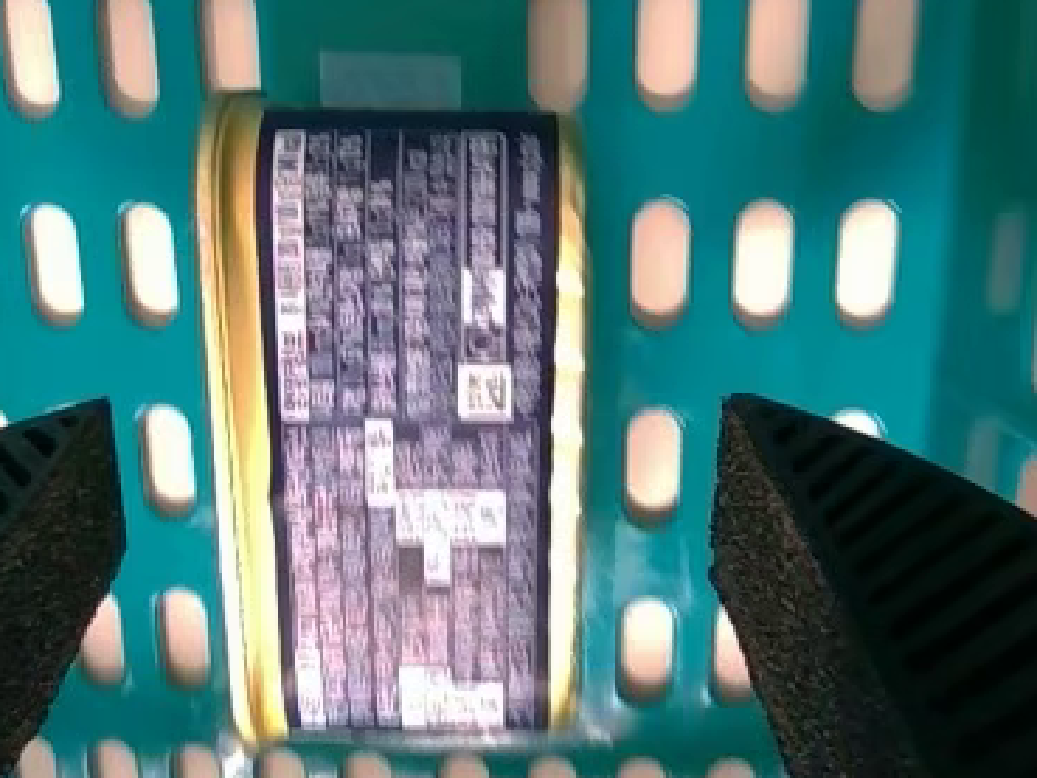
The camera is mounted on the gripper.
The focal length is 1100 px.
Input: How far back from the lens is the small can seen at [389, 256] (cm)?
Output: 14
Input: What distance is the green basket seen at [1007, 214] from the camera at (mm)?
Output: 176
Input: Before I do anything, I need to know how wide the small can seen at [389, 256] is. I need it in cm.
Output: 5
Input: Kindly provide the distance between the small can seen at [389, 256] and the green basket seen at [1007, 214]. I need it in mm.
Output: 102
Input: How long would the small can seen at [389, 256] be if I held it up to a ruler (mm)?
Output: 90
